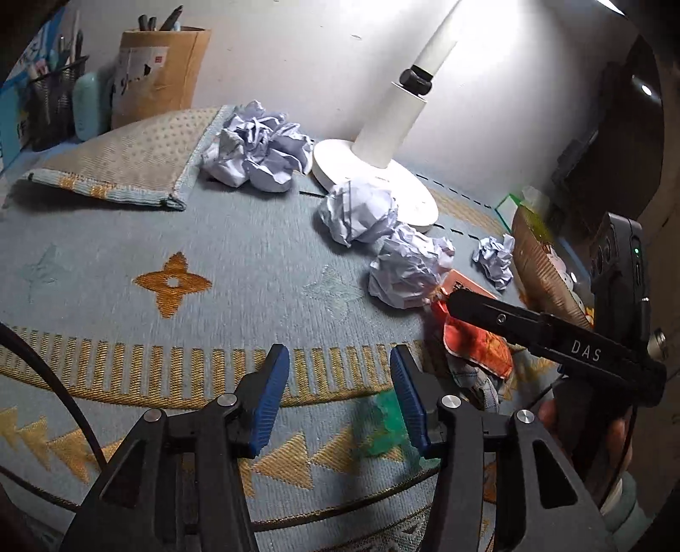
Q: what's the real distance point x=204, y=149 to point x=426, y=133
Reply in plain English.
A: roughly 31.3 cm
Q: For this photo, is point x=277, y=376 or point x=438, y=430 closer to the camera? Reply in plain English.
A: The nearer one is point x=438, y=430.
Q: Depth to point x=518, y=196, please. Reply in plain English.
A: It's 46.2 cm away.
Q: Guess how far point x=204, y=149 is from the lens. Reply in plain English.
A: Somewhere near 18.8 cm.
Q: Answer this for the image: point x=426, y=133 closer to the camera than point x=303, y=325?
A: no
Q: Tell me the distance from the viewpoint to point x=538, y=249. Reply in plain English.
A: 25.6 cm or so.
